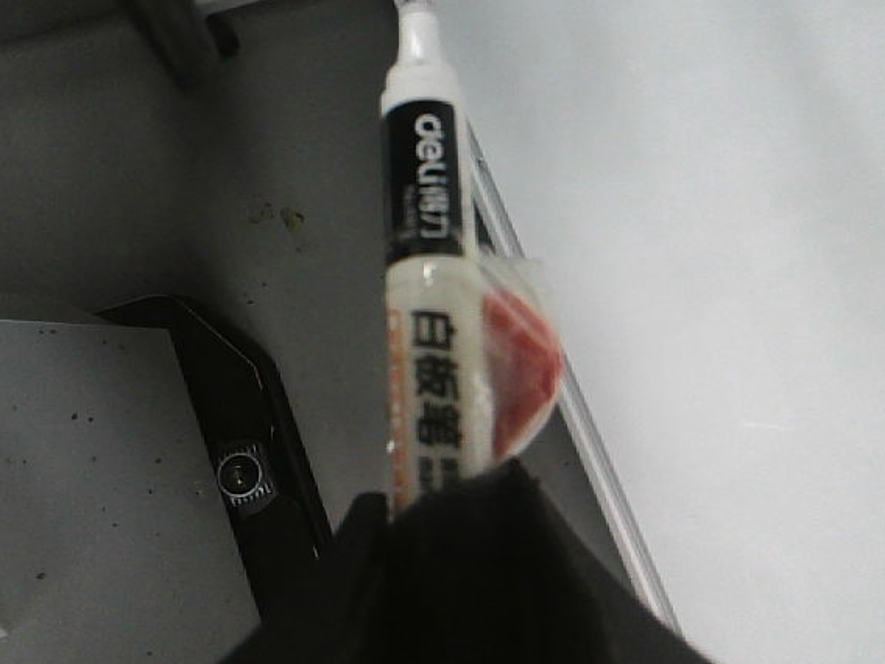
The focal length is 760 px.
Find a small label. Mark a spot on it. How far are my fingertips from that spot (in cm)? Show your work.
Where the fingertips would meet: pixel (455, 547), depth ≈ 11.7 cm
Small label: pixel (419, 130), depth ≈ 12.3 cm
Forward = object depth - fingertip depth = 12.3 - 11.7 = 0.6 cm
Right of the fingertips ≈ -0.6 cm
Down from the fingertips ≈ -6.6 cm
Total distance = √(forward² + right² + down²) = √(0.6² + (-0.6)² + (-6.6)²) = 6.7 cm
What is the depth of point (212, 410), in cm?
86.4
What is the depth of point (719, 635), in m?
0.363
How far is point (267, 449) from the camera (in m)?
0.869
